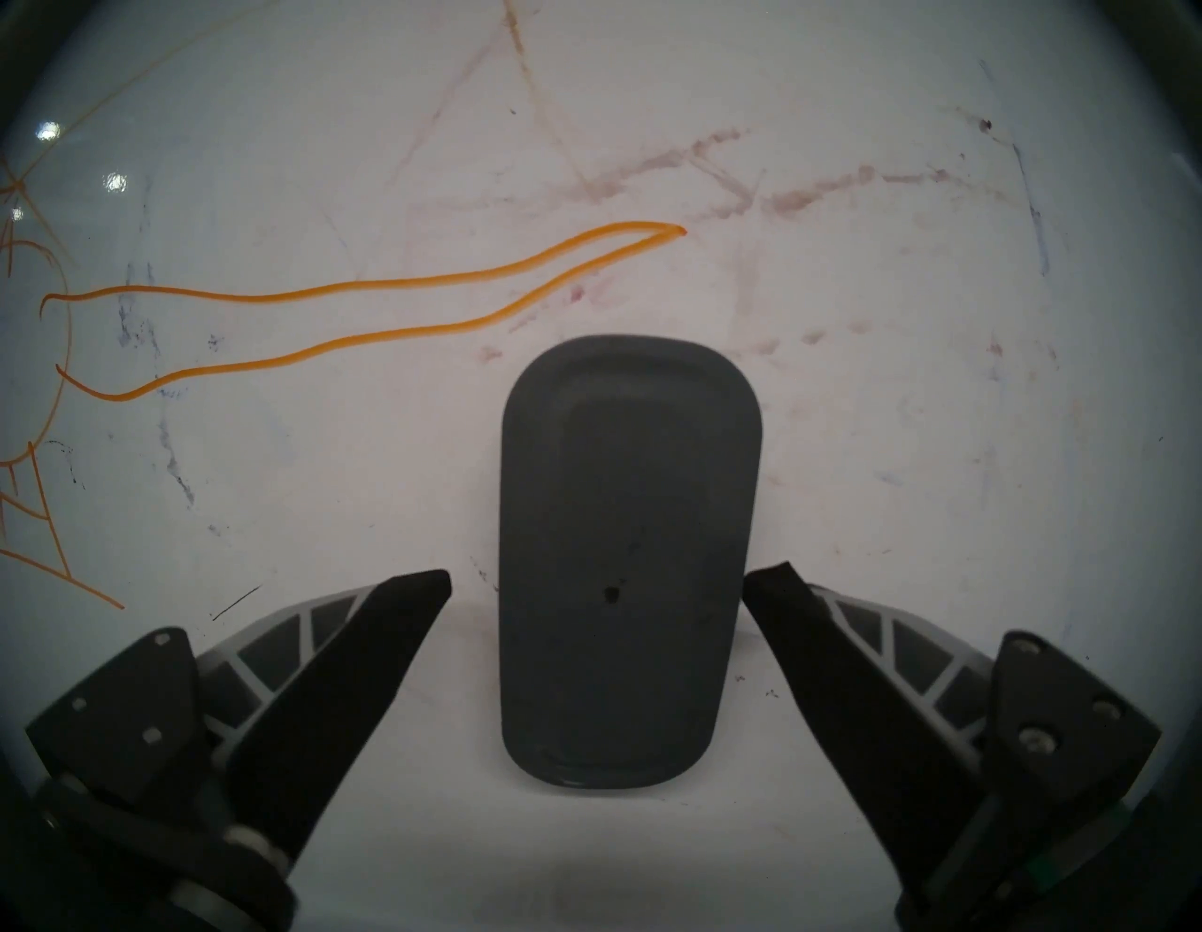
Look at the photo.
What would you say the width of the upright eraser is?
5.8 cm.
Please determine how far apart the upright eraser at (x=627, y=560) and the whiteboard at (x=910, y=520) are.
9.4 cm.
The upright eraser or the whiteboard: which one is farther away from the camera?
The whiteboard.
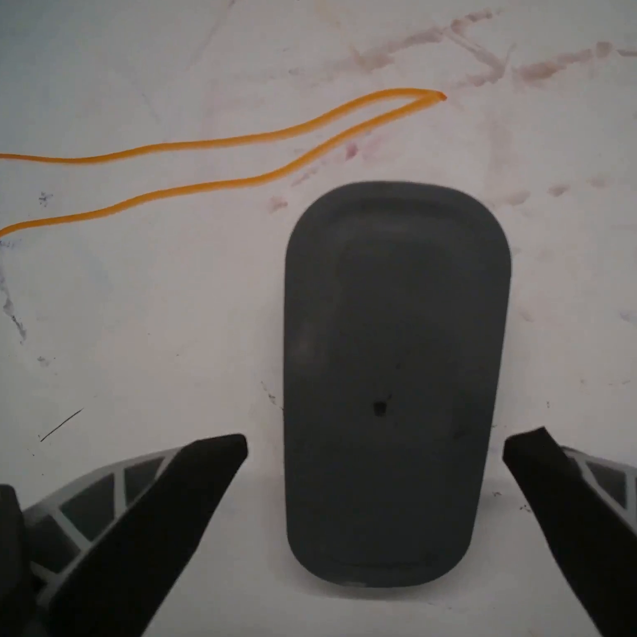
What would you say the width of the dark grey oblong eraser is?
5.8 cm.
